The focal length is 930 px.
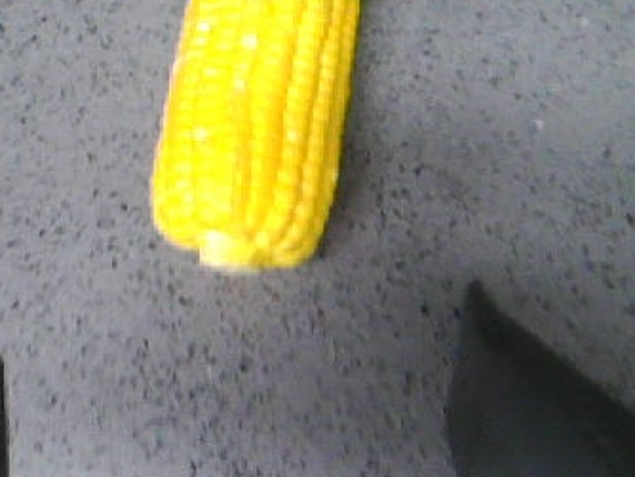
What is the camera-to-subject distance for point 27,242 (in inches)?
11.13

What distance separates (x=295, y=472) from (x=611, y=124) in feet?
0.471

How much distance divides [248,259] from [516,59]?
116 mm

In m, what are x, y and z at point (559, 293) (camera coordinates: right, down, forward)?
(0.071, 0.015, 0.292)

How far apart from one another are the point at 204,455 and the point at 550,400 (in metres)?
0.195

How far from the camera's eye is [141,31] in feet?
0.979

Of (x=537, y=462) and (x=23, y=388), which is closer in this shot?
(x=537, y=462)

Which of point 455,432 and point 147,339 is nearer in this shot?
point 455,432

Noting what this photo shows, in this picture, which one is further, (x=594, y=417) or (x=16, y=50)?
(x=16, y=50)

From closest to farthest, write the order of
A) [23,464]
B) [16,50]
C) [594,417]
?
[594,417], [23,464], [16,50]

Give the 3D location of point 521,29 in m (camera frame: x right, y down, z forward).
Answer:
(0.066, -0.068, 0.308)

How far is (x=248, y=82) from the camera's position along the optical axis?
25.0 cm

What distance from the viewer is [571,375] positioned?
10.2 centimetres

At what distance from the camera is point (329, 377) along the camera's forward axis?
0.283 m

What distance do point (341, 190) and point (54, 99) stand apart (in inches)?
3.80

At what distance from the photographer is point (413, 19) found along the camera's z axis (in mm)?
306

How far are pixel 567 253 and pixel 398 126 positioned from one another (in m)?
0.063

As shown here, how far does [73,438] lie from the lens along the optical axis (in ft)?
0.899

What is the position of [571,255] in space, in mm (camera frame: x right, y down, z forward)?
(75, 4, 295)

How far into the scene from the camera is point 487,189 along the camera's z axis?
0.297m

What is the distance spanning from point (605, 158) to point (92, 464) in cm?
18.0

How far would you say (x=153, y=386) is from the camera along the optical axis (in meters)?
0.278

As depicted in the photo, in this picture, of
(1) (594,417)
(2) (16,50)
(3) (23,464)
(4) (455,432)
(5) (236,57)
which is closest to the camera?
(1) (594,417)
